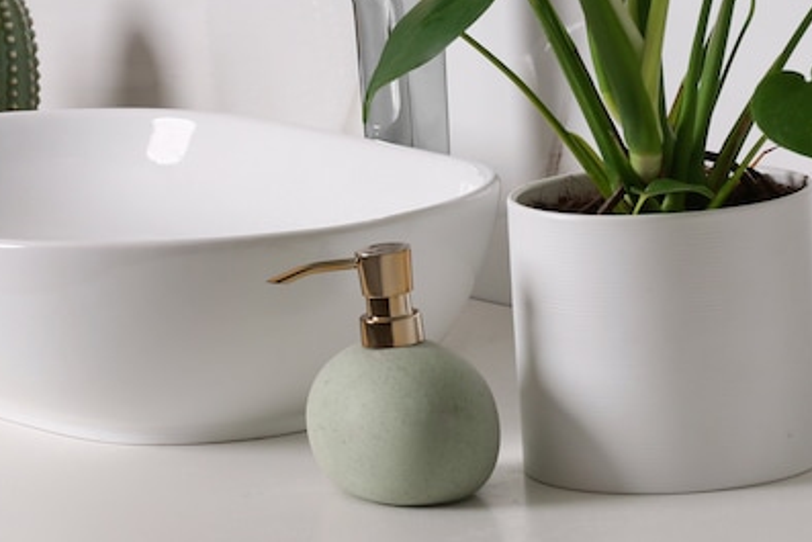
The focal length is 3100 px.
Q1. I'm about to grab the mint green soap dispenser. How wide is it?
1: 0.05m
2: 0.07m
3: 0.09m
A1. 3

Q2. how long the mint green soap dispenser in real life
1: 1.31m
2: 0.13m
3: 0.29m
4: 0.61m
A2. 2

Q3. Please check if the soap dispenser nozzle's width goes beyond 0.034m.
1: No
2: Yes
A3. 2

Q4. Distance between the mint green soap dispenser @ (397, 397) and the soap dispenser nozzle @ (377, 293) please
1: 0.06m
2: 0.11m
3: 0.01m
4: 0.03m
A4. 1

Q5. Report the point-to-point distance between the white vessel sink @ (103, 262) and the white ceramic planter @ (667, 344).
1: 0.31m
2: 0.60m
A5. 1

